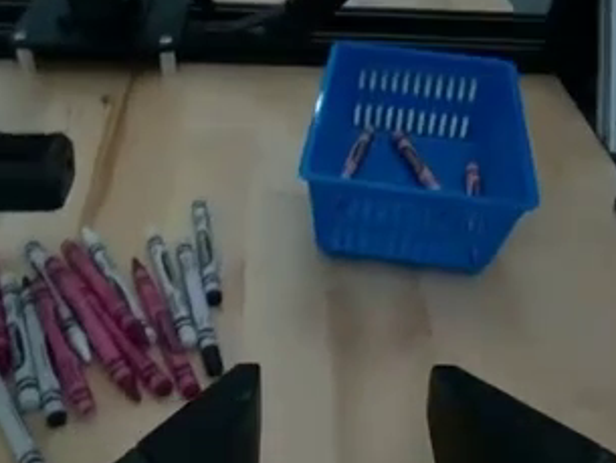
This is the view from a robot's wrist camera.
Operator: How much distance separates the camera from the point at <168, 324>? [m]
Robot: Around 0.300 metres
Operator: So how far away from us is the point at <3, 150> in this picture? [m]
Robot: Around 0.265 metres
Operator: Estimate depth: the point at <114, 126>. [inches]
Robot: Around 17.4 inches
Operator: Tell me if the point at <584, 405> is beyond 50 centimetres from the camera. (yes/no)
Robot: No
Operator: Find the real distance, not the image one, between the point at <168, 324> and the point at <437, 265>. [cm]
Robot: Around 14.3 centimetres
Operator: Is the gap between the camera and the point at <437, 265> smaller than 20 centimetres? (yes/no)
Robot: No
